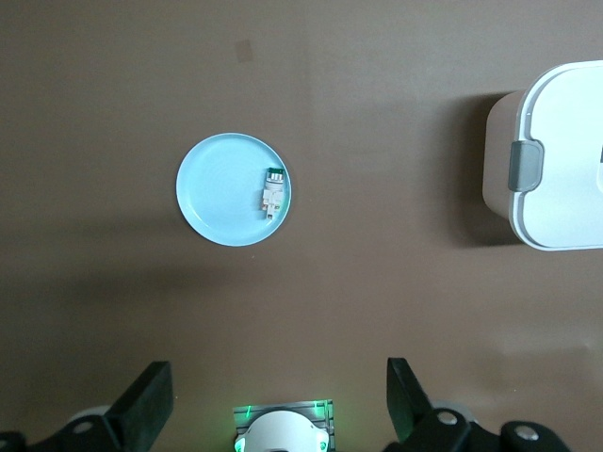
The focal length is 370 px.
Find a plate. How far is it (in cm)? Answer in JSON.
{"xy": [220, 179], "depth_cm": 59.7}
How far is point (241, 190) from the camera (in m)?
0.60
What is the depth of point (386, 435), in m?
0.74
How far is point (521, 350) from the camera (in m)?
0.70
